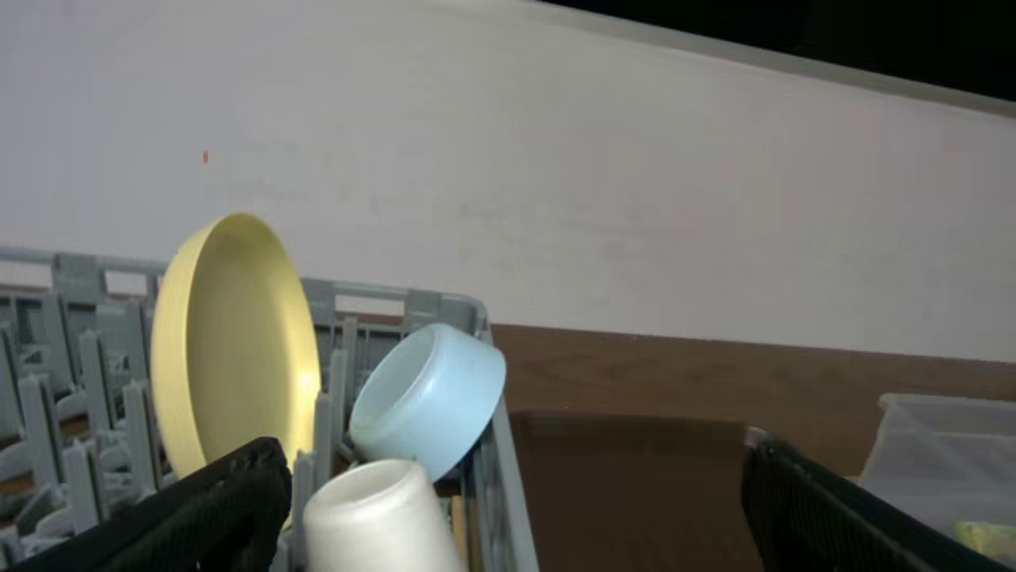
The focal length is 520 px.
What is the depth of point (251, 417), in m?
0.33
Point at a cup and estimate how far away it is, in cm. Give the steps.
Position in the image: (375, 523)
Edge pixels: (304, 515), (443, 515)
Size in the image = 443 − 304 = 139 px
Real size ≈ 6.1 cm
Distance = focal length × real size / size in the image = 520 × 6.1 / 139 = 22.8 cm
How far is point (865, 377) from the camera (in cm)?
70.4
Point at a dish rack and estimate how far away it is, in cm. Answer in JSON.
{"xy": [83, 467], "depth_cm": 25.1}
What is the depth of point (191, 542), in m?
0.07
